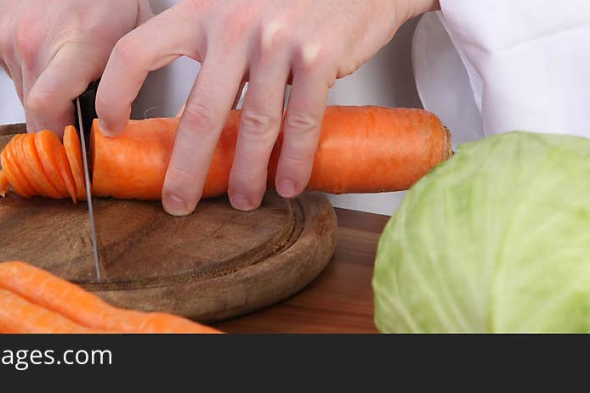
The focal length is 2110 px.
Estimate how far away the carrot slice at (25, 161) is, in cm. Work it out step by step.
Opposite edges: (17, 134), (31, 197)
Actual size ≈ 3.0 cm
Apparent size = sqrt((31 - 17)^2 + (197 - 134)^2) = 65 px
Depth = focal length * actual size / apparent size = 2110 * 3.0 / 65 = 97.4 cm
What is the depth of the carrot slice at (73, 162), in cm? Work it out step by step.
Opposite edges: (67, 125), (83, 199)
Actual size ≈ 3.6 cm
Apparent size = sqrt((83 - 67)^2 + (199 - 125)^2) = 76 px
Depth = focal length * actual size / apparent size = 2110 * 3.6 / 76 = 99.9 cm
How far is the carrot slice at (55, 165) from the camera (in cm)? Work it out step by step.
Opposite edges: (50, 131), (73, 200)
Actual size ≈ 3.4 cm
Apparent size = sqrt((73 - 50)^2 + (200 - 131)^2) = 73 px
Depth = focal length * actual size / apparent size = 2110 * 3.4 / 73 = 98.3 cm
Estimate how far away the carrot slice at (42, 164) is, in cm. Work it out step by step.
Opposite edges: (45, 130), (45, 196)
Actual size ≈ 3.1 cm
Apparent size = 196 - 130 = 66 px
Depth = focal length * actual size / apparent size = 2110 * 3.1 / 66 = 99.1 cm
